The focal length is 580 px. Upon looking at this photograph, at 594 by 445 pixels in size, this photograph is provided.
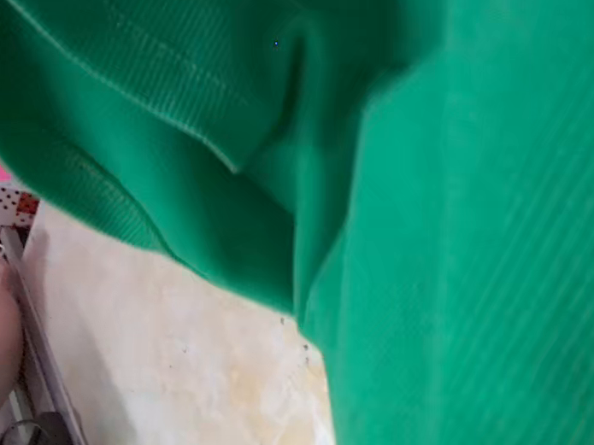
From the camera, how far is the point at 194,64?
5.77 inches

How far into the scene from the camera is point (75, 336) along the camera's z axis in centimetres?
42.5

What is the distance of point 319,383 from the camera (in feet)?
0.763

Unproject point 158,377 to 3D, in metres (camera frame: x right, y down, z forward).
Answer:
(-0.072, 0.082, 0.333)

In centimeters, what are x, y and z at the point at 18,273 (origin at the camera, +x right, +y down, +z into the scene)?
(-21.5, 4.4, 52.7)

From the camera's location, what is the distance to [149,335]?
1.146ft

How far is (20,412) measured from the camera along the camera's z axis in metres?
0.472

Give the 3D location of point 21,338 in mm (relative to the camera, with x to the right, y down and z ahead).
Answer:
(-198, 86, 484)

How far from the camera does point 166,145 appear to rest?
157mm

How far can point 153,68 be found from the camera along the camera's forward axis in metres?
0.145

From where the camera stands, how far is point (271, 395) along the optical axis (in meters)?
0.256

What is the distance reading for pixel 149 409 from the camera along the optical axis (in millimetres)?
334
